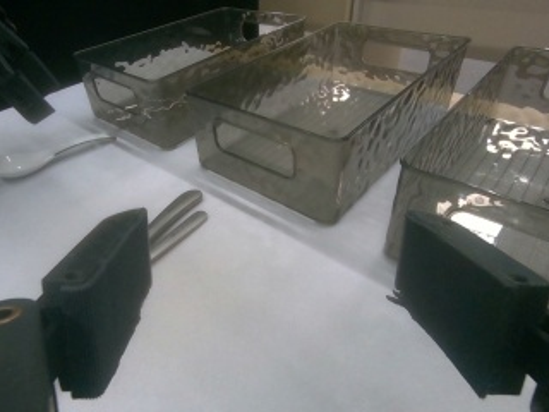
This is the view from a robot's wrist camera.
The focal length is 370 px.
[request] If you measured straight from the spot at [71, 234] to the spot at [429, 79] with a ruler, what would you get?
[reply] 33.5 centimeters
[request] Measure how much further back the spot at [187, 359] is relative to the spot at [512, 385].
[reply] 13.3 centimeters
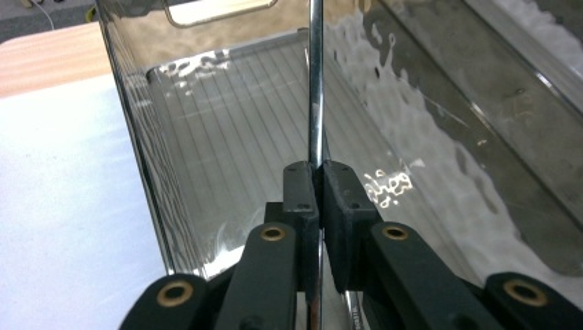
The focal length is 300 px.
[request] If you measured straight from the spot at [468, 239] to the spot at [77, 117] with a ruler, what would you get?
[reply] 28.3 centimeters
[request] Measure how much further back the spot at [125, 150] is relative to the spot at [552, 178].
[reply] 4.1 centimeters
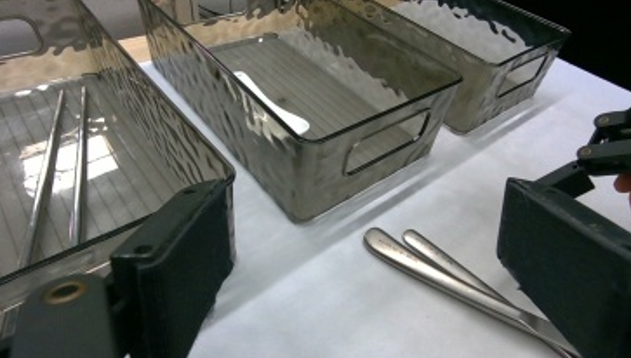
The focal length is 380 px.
[request] If you measured straight from the spot at [272, 146] to the spot at [600, 183] with a ruler, what would you get?
[reply] 29.9 centimeters
